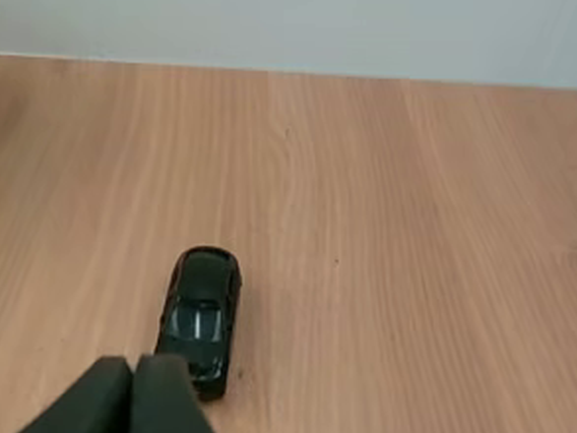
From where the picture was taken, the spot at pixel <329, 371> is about 290 millimeters away.
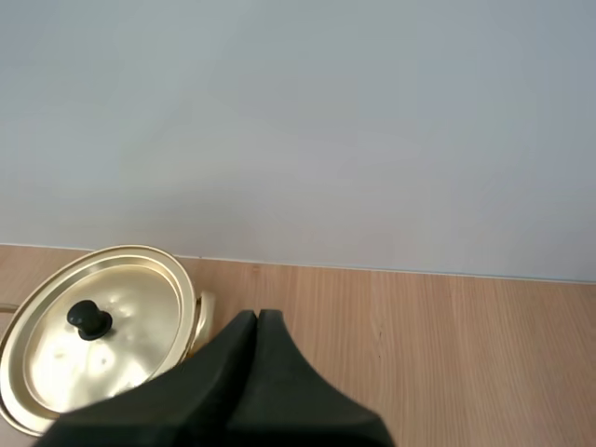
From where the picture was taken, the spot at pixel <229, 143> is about 292 millimeters away.
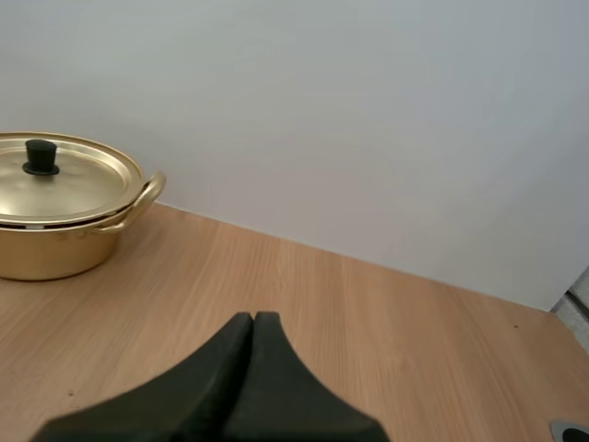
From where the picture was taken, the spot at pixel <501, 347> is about 434 millimeters away.
